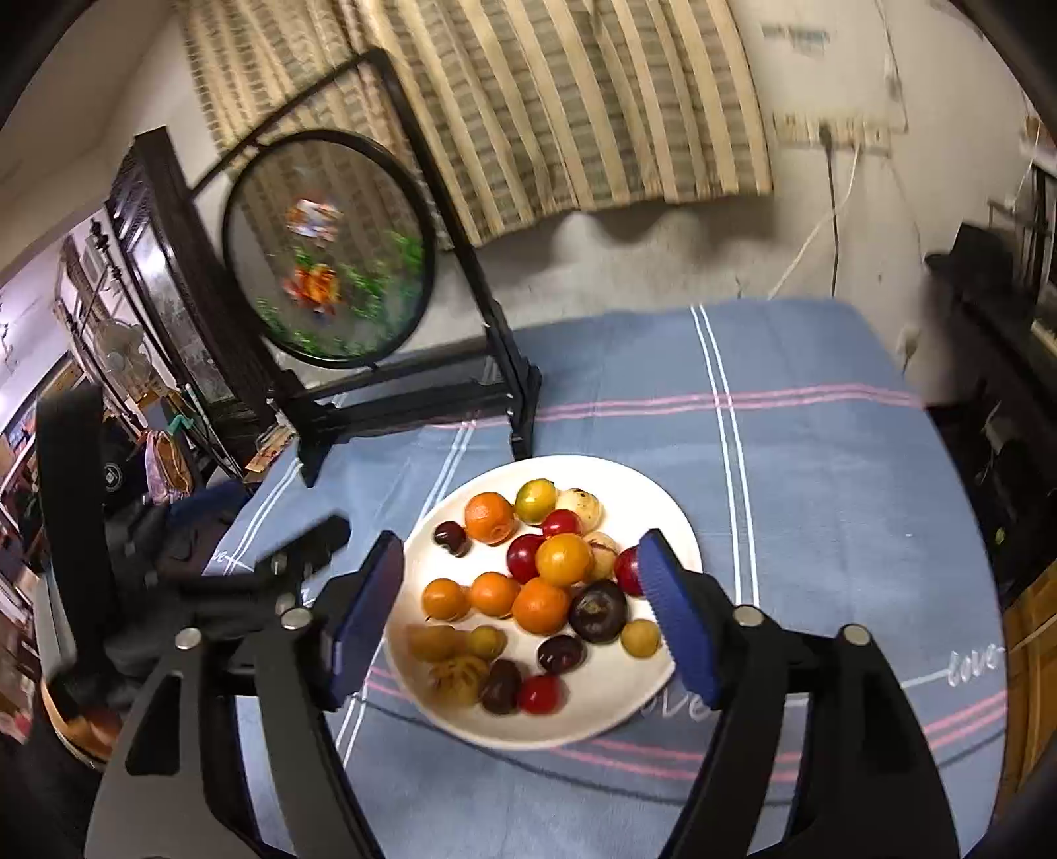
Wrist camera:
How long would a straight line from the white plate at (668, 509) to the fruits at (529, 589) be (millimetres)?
Just about 123 mm.

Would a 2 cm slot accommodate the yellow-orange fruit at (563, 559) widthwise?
No.

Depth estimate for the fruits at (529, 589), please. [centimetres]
27.0 cm, roughly.

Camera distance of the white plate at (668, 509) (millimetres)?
It's roughly 299 mm from the lens.

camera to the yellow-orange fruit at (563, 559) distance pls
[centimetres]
Roughly 27.4 cm.

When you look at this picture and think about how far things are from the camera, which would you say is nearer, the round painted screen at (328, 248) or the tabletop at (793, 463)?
The tabletop is nearer.

